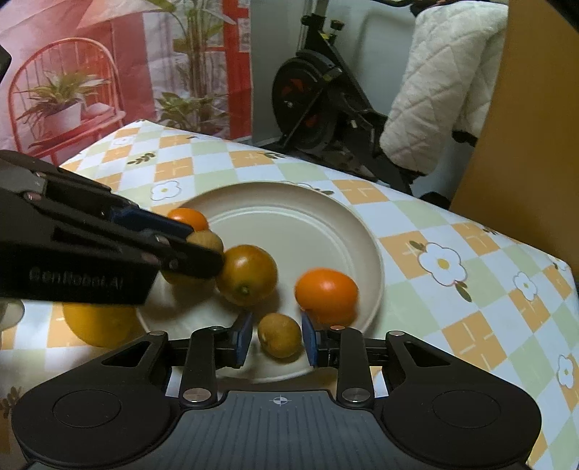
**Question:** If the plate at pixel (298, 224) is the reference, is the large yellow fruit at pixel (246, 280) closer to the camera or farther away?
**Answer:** closer

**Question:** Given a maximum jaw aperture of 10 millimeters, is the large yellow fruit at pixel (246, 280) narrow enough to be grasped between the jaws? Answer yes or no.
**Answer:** No

